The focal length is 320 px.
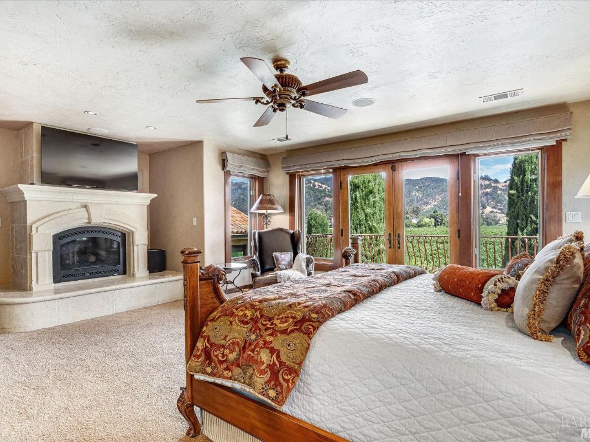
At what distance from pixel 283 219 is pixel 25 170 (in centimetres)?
370

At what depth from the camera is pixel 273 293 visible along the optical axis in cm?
183

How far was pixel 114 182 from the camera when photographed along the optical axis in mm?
4556

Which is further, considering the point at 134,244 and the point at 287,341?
the point at 134,244

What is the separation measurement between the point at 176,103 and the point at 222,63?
106 cm

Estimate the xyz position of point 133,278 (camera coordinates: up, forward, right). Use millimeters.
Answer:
(-825, 4610, -2334)

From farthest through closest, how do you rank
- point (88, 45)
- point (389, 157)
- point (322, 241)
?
point (322, 241) → point (389, 157) → point (88, 45)

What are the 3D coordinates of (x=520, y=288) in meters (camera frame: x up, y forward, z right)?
(-0.30, 1.44, 0.99)

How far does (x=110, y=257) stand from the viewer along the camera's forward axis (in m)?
4.64

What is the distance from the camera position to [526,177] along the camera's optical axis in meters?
3.88

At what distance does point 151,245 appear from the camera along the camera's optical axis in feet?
18.7

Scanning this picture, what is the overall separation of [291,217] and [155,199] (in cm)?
239

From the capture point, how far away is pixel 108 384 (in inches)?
89.5

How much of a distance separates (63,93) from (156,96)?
0.82 metres

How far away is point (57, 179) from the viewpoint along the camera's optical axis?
400 cm

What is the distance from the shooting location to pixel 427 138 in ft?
14.1

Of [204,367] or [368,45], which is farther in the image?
[368,45]

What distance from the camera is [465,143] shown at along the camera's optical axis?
13.3 feet

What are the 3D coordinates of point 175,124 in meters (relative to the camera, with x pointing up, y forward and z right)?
(1.22, 4.05, -1.51)

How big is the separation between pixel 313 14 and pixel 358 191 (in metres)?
3.33

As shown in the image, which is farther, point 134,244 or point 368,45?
point 134,244

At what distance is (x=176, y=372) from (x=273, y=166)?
13.3ft

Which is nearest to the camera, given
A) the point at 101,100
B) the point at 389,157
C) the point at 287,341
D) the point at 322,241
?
the point at 287,341
